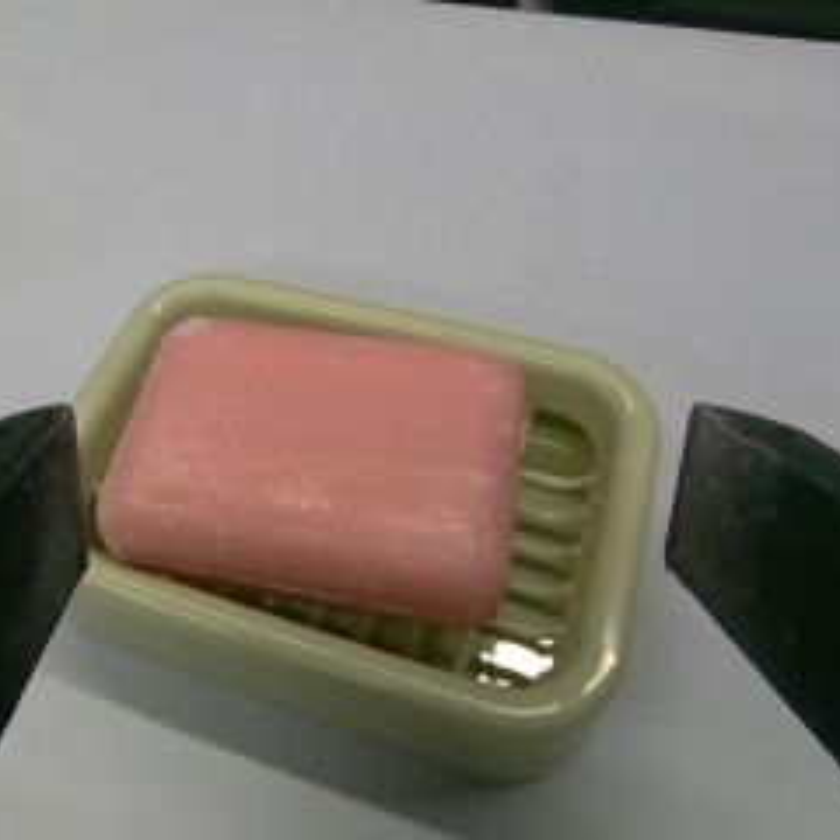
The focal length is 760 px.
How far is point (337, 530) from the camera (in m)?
0.133
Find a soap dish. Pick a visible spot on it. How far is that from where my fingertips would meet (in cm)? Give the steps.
Where the fingertips would meet: pixel (373, 463), depth: about 11.2 cm
Soap dish: pixel (579, 673), depth: about 12.8 cm
Ahead = object depth - fingertip depth = 12.8 - 11.2 = 1.6 cm
Right of the fingertips: about 3.6 cm
Down from the fingertips: about 3.6 cm
Straight-line distance = sqrt(ahead^2 + right^2 + down^2) = sqrt(1.6^2 + 3.6^2 + 3.6^2) = 5.3 cm
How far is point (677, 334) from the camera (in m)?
0.207
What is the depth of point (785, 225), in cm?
22.7
